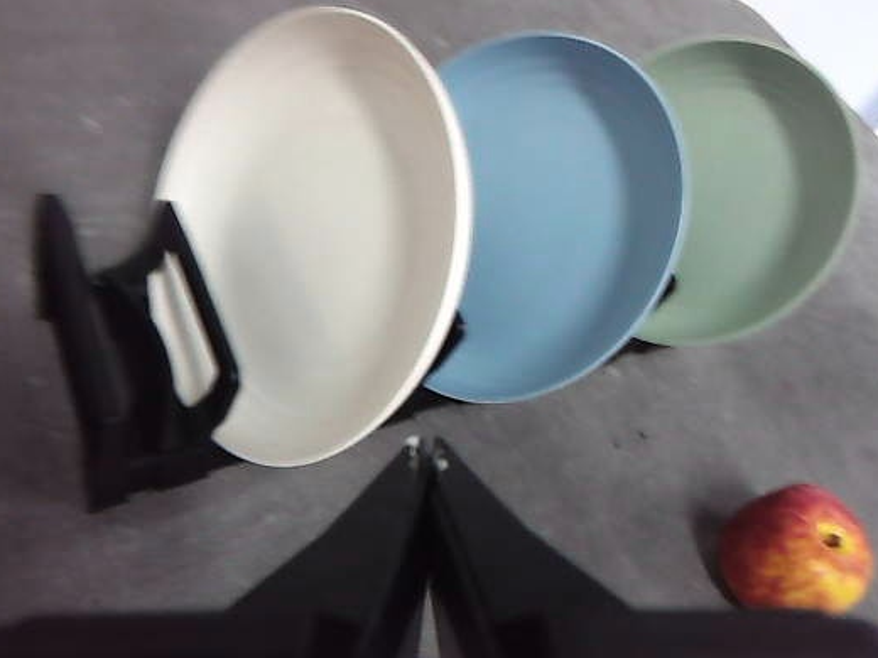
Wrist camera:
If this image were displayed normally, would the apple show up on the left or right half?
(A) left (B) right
B
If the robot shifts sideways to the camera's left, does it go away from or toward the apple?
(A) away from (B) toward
A
